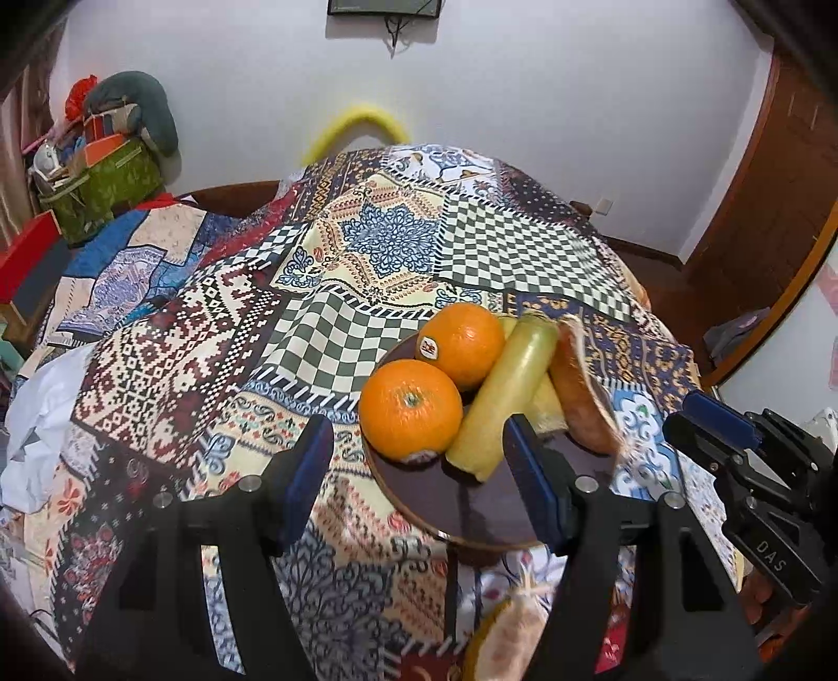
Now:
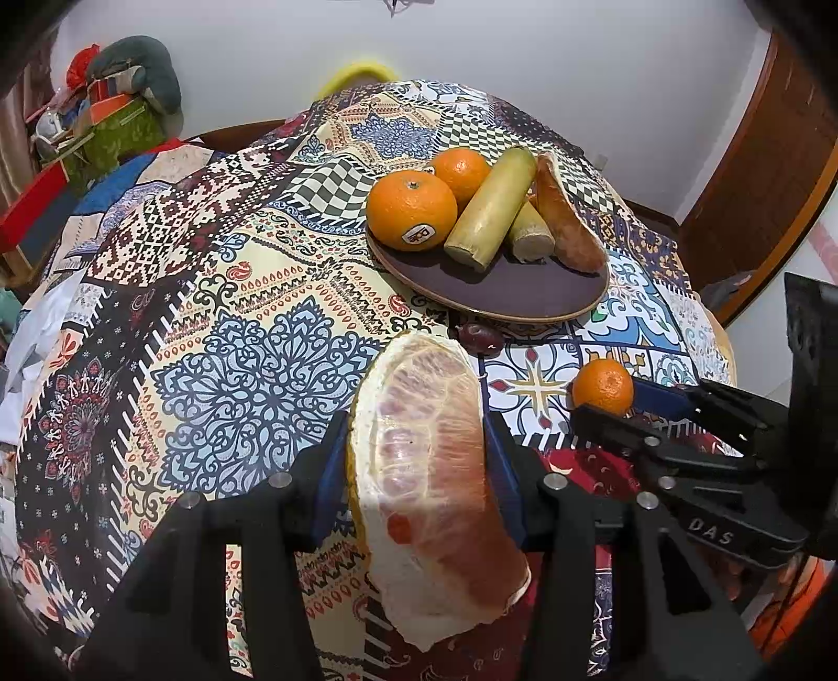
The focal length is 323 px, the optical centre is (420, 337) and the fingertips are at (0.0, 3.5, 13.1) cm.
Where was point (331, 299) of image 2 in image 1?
[330, 524]
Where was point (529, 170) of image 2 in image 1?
[549, 350]
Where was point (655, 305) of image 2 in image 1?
[663, 459]
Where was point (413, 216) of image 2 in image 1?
[412, 444]
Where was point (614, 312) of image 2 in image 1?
[619, 485]
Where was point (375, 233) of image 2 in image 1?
[371, 442]
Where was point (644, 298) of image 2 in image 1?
[652, 455]
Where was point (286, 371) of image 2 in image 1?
[297, 597]
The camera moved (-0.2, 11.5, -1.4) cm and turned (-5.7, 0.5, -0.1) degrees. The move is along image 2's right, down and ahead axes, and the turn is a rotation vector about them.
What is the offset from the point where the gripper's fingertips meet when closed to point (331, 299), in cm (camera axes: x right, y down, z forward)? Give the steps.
Same point in image 1: (330, 524)
Lens distortion: too large to triangulate
Depth by eye ≈ 18.5 cm
Right of the camera = (x − centre x) × depth / focal length = (331 − 420) × 18.5 / 323 = -5.1 cm
Down from the camera = (y − centre y) × depth / focal length = (299 − 337) × 18.5 / 323 = -2.2 cm
Offset = (right, down, depth) − fingertips = (-5.1, -2.2, 18.5) − (0.0, 3.5, 13.1) = (-5.1, -5.7, 5.4) cm
Between the fingers? no
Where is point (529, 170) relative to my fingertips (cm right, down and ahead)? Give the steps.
Same point in image 1: (549, 350)
Lens distortion: too large to triangulate
Depth by eye ≈ 21.1 cm
Right of the camera ≈ 8.3 cm
Down from the camera ≈ -12.7 cm
Offset = (right, down, depth) − fingertips = (8.3, -12.7, 21.1) − (0.0, 3.5, 13.1) = (8.3, -16.2, 8.0) cm
Between the fingers? no
